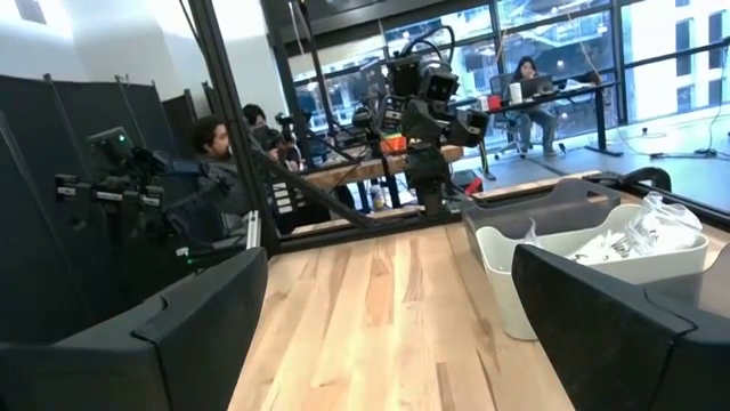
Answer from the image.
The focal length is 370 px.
fingertip-to-white bin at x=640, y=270 distance	32.8 cm.
